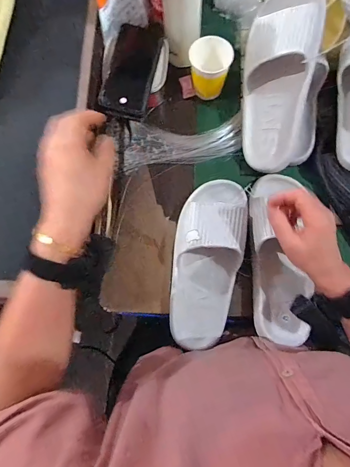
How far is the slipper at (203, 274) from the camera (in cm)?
48.4
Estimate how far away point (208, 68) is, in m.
0.513
